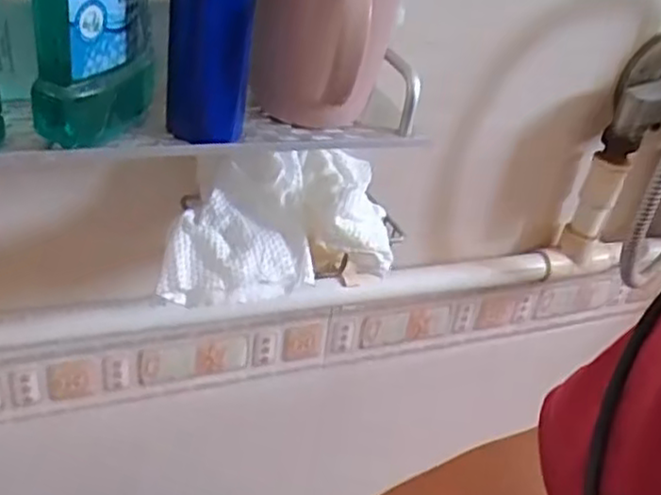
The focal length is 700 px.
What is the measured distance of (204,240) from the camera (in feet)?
1.397

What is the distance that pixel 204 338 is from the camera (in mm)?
596

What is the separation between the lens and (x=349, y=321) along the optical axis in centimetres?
65.2

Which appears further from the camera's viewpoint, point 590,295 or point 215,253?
point 590,295

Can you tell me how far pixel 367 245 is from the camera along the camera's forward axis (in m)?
0.446

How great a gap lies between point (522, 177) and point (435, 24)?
192 millimetres

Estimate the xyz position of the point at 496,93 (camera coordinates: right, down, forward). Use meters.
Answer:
(0.137, -0.127, 0.586)

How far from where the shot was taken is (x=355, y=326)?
656 millimetres

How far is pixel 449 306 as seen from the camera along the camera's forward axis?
0.692 meters

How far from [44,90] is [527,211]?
0.490 metres

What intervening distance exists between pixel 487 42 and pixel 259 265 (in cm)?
26.8

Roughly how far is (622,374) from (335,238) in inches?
8.24

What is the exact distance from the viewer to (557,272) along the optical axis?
676mm

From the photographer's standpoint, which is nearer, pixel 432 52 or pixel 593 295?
pixel 432 52

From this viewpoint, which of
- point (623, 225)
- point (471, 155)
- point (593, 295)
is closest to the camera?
point (471, 155)

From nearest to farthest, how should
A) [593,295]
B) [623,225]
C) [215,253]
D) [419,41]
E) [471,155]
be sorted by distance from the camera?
[215,253] → [419,41] → [471,155] → [623,225] → [593,295]

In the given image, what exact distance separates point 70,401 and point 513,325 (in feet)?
1.473

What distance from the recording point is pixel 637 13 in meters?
0.609

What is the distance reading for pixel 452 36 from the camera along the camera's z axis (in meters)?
0.540

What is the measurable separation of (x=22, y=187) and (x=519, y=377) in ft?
1.795

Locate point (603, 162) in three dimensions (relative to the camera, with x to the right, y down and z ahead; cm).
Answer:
(23.9, -7.4, 62.3)

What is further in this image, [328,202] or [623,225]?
[623,225]

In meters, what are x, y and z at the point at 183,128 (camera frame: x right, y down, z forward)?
(-0.079, -0.064, 0.372)
